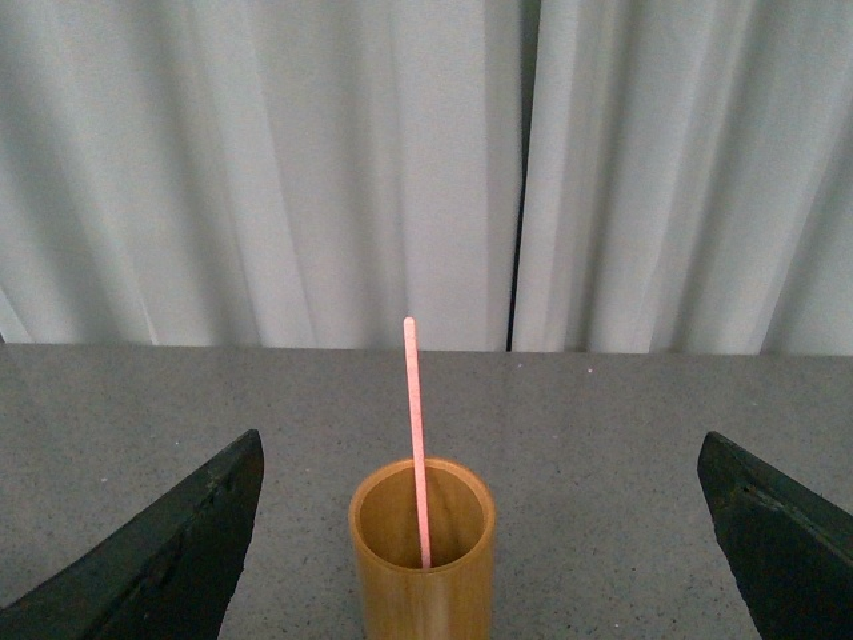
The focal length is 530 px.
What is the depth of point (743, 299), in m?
0.628
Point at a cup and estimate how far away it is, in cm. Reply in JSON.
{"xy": [440, 603], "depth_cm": 26.2}
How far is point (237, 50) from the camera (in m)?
0.494
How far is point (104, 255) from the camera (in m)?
0.676
